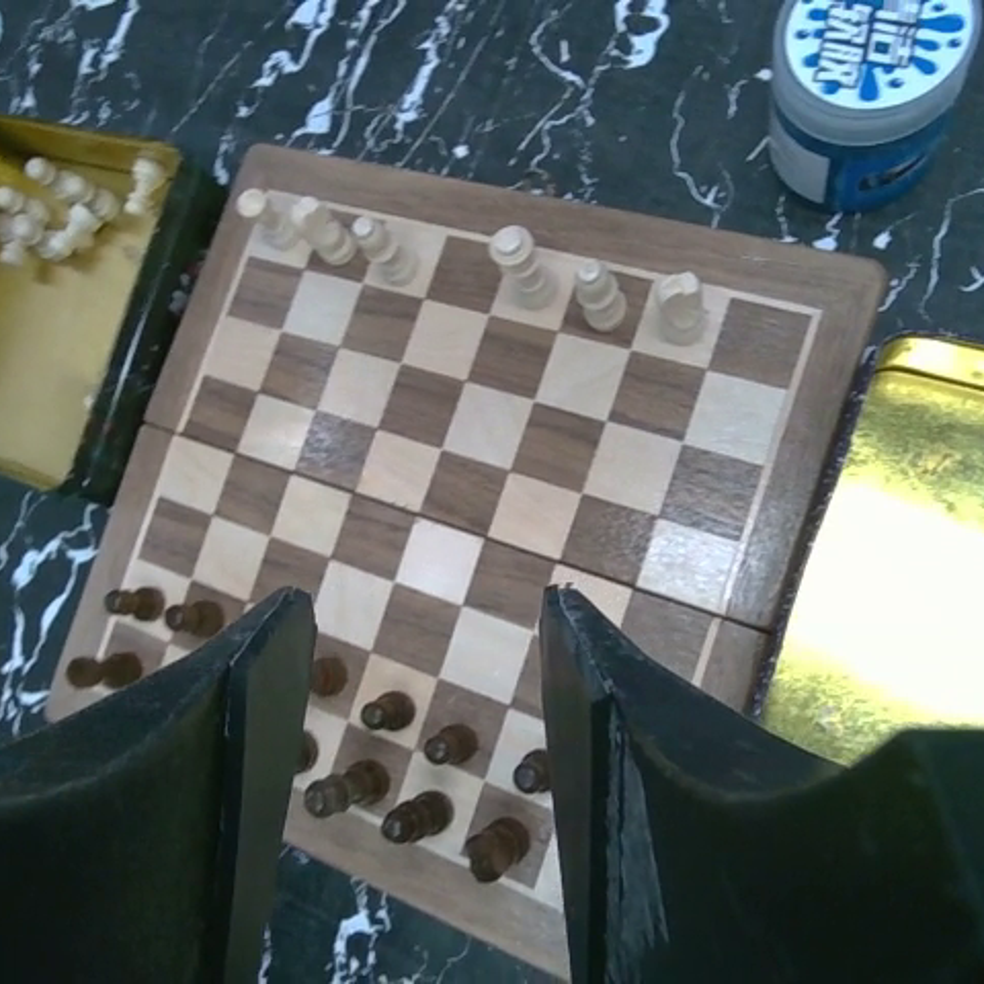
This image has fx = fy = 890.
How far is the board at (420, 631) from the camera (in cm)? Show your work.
Real size ≈ 28.4 cm
Edges: (339, 866), (569, 203)
Size in pixels = √((569 - 339)² + (866 - 203)²) = 702 px
Distance = focal length × real size / size in pixels = 890 × 28.4 / 702 = 36.0 cm
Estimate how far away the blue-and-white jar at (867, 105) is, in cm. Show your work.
Real size ≈ 5.8 cm
Edges: (773, 105), (952, 105)
Size in pixels = 952 - 773 = 179 px
Distance = focal length × real size / size in pixels = 890 × 5.8 / 179 = 28.8 cm
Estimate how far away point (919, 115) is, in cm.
29.6
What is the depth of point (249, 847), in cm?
10.2
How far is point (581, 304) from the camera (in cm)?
32.9
